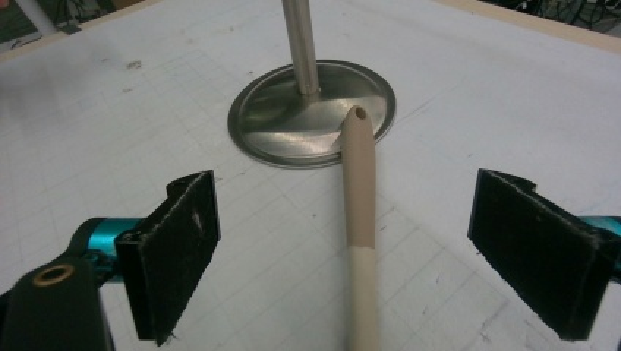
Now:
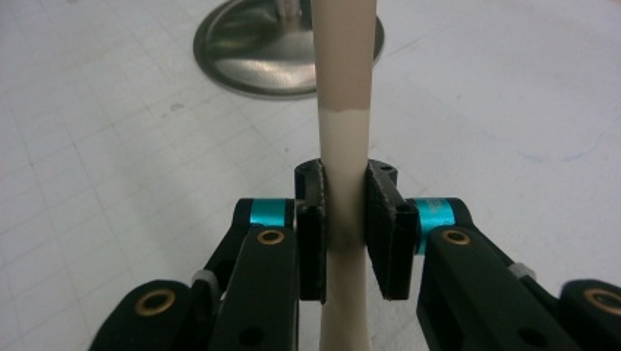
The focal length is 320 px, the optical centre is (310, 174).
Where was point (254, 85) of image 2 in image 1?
[282, 156]
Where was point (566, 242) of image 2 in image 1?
hidden
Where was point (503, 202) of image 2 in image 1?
hidden
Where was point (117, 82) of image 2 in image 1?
[165, 160]
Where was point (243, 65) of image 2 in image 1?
[271, 137]
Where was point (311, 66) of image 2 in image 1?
[331, 135]
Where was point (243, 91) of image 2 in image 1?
[273, 162]
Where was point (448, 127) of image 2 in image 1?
[462, 186]
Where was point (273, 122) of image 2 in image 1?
[300, 189]
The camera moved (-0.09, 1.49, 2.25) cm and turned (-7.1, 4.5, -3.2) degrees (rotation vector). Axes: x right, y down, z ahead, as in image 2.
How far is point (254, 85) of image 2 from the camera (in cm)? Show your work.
Same point in image 1: (282, 156)
Lens distortion: small
With the camera's turn undone = (282, 156) rotated by (7.1, -4.5, 3.2) degrees = (258, 113)
Parallax in y = 113 - 85 = 28 px
Pixels from centre = 113 - 174 = -61 px
Depth = (focal length * move down - pixels from centre * move ahead) / parallax = (320 * 1.49 - (-61) * 2.25) / 28 = (476.8 - (-137.25)) / 28 = 614.05 / 28 = 21.9 cm
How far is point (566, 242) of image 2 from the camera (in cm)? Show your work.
Same point in image 1: hidden, so can't triangulate
Depth by eye ~ 15.2 cm
